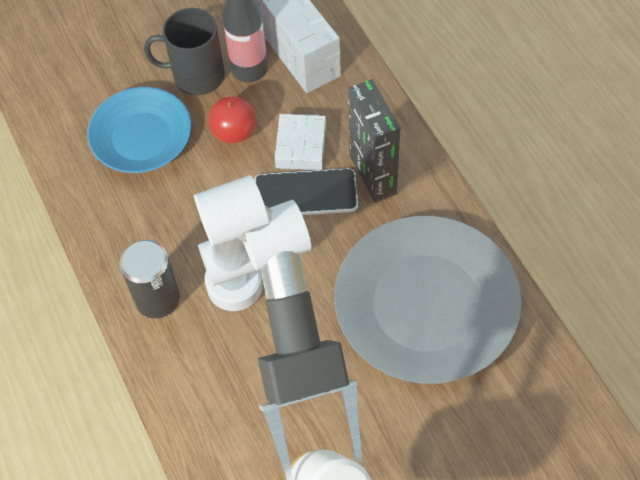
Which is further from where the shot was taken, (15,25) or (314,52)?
(15,25)

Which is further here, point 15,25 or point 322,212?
point 15,25

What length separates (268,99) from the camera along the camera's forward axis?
1.787 m

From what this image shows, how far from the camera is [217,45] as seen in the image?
1734 mm

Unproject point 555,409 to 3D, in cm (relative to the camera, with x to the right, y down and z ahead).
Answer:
(32.0, 23.0, 151.9)

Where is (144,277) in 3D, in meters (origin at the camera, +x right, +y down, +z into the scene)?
(-0.236, 0.050, 1.500)

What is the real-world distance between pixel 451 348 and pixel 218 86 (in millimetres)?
580

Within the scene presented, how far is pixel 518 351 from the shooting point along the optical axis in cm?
156.2

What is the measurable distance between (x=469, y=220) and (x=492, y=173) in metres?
0.897

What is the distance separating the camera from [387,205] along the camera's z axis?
1684 mm

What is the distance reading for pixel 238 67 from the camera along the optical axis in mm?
1776

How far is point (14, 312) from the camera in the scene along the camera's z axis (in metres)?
2.408

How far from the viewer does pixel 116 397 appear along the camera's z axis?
2305 mm

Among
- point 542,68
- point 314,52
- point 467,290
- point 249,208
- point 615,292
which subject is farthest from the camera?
point 542,68

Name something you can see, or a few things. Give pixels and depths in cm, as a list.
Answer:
- box (302, 41): 171.8 cm

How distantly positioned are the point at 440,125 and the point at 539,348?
112.6 centimetres

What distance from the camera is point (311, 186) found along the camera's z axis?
1.695m

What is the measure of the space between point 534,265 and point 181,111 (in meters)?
0.987
